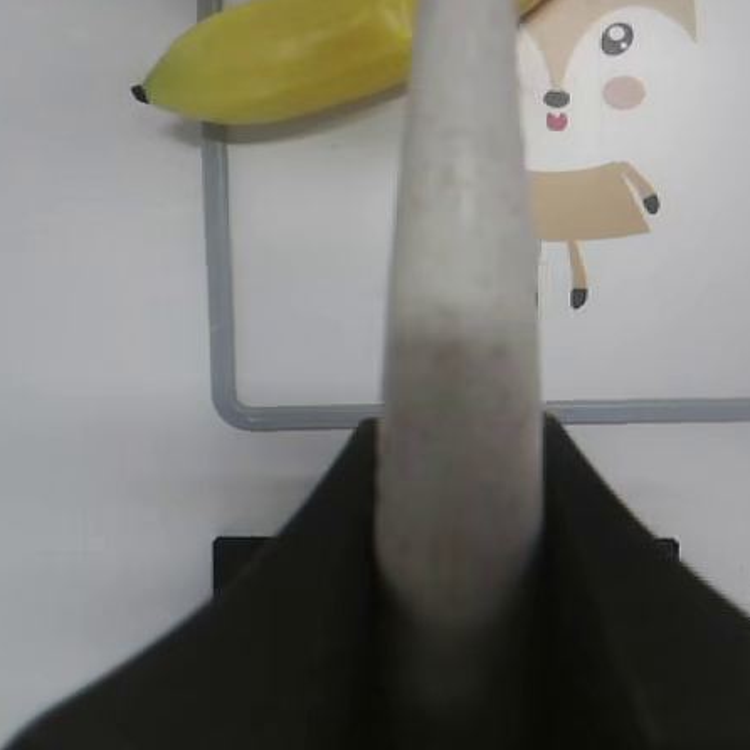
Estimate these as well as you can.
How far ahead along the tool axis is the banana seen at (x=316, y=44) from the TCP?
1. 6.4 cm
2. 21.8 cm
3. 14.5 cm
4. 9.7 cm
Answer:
3
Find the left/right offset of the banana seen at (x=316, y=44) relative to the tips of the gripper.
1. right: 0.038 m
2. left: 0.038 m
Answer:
2
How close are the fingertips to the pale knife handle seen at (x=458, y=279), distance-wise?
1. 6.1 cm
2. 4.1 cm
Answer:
2
